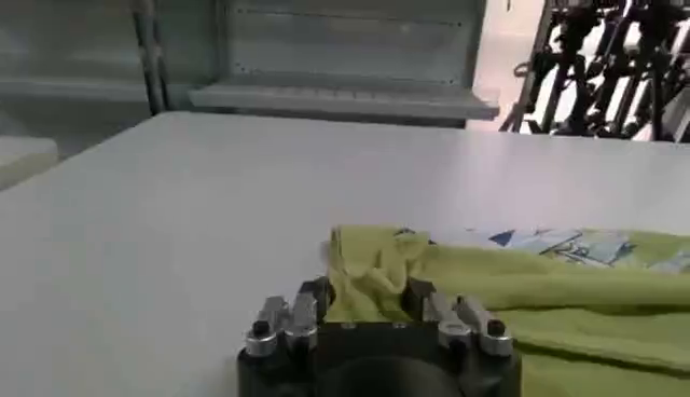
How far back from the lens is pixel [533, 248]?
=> 27.6 centimetres
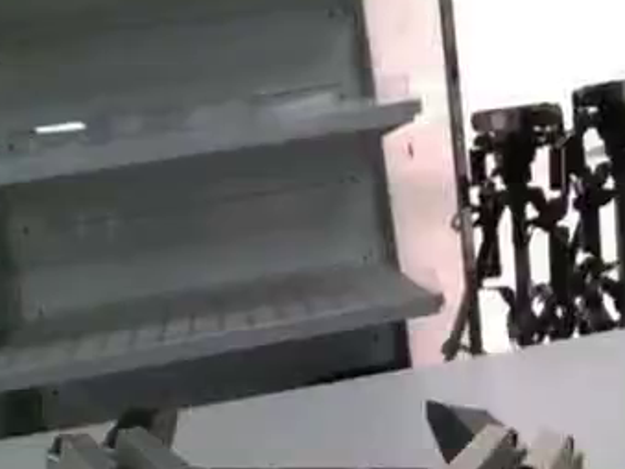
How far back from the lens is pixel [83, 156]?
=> 101.3 centimetres
